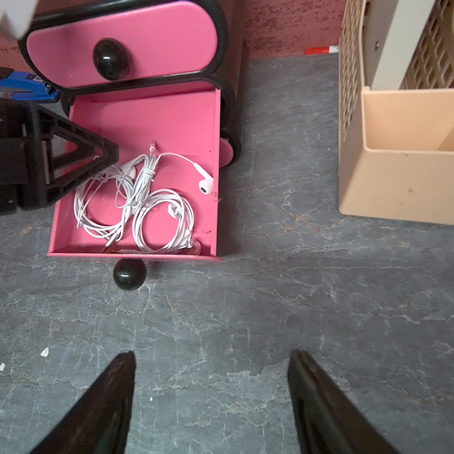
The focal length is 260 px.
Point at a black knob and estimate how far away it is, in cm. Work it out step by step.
Position in the image: (110, 54)
Edges: (96, 68), (126, 50)
Size in the image = √((126 − 96)² + (68 − 50)²) = 35 px
Actual size ≈ 2.9 cm
Depth = focal length × actual size / size in the image = 260 × 2.9 / 35 = 21.5 cm
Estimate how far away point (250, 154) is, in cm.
34.0
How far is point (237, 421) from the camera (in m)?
0.206
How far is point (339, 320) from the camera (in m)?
0.226
